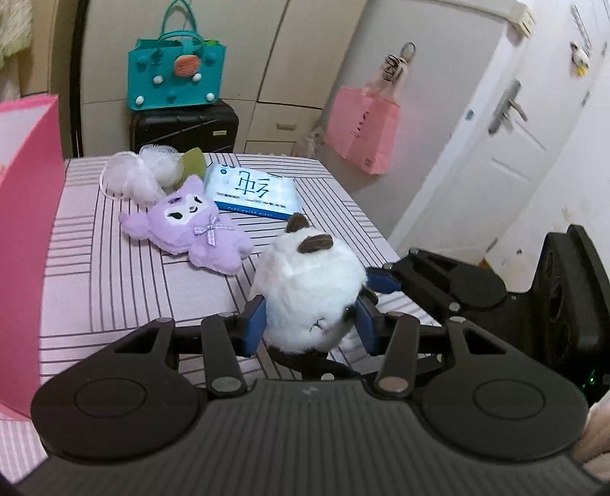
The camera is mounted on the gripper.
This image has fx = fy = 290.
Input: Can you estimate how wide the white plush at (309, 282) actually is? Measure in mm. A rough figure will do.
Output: 58 mm
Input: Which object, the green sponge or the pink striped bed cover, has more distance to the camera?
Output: the green sponge
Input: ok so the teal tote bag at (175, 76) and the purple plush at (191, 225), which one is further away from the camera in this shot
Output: the teal tote bag
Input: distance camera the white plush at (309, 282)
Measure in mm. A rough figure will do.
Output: 144 mm
